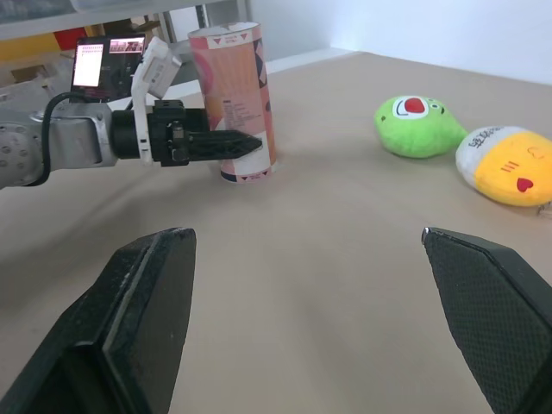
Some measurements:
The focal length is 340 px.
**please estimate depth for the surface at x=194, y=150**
about 32.1 centimetres

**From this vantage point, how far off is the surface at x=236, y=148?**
about 33.6 centimetres

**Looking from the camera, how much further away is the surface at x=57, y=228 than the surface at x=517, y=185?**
about 7.5 centimetres

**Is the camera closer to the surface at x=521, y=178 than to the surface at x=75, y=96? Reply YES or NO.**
YES

